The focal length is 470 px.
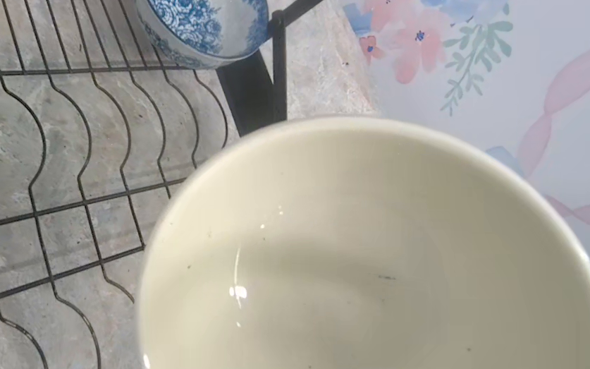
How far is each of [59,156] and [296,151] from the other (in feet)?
0.76

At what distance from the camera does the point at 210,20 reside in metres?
0.40

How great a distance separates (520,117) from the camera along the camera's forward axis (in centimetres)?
70.5

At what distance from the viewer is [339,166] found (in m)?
0.14

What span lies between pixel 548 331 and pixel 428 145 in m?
0.05

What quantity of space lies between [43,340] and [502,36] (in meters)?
0.64

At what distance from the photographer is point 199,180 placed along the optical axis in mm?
135

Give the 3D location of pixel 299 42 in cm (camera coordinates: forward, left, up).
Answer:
(60.7, -0.1, 16.2)

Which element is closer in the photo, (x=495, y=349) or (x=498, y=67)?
(x=495, y=349)

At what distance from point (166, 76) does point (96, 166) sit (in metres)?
0.11

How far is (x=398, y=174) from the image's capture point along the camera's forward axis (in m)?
0.14

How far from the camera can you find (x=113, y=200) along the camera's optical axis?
12.76 inches

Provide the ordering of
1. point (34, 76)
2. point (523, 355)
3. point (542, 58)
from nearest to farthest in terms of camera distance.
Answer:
1. point (523, 355)
2. point (34, 76)
3. point (542, 58)

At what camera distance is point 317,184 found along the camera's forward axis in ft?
0.47

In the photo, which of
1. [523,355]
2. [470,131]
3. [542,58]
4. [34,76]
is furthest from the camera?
[470,131]

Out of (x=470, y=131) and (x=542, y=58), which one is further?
(x=470, y=131)

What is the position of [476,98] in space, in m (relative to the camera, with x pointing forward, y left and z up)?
(0.724, -0.222, 0.107)

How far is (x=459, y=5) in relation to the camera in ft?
2.34

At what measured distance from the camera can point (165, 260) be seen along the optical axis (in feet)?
0.47

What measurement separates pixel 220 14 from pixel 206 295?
30.3 centimetres

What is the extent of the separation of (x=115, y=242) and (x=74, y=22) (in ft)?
0.56

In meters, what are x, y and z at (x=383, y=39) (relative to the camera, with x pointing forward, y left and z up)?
(0.770, -0.118, 0.201)

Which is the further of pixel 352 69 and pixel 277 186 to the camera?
pixel 352 69
